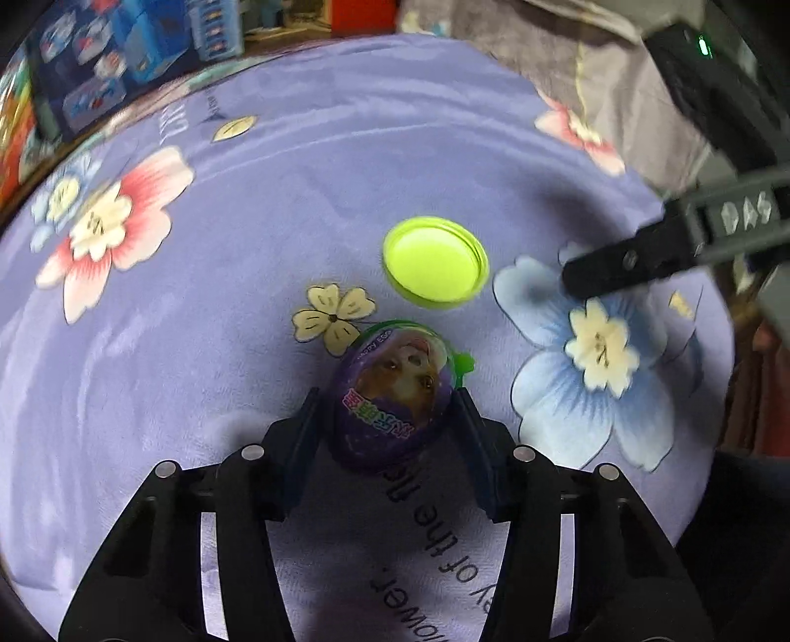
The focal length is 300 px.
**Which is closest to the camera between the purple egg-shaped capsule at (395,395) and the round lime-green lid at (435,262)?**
the purple egg-shaped capsule

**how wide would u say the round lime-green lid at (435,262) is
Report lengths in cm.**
about 6 centimeters

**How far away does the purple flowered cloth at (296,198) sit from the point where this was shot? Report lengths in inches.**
about 7 inches

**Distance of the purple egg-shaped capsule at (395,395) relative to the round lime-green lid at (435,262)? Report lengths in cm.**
about 8 centimeters

